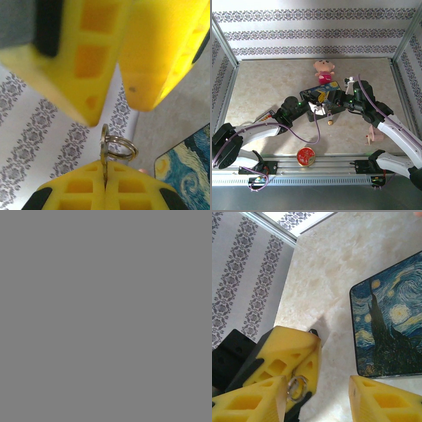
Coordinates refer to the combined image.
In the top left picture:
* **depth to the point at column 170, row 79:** 8.3 centimetres.
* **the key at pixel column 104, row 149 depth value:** 8.7 centimetres.
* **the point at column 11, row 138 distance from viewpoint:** 52.9 centimetres.
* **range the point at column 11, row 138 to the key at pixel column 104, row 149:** 53.4 centimetres.
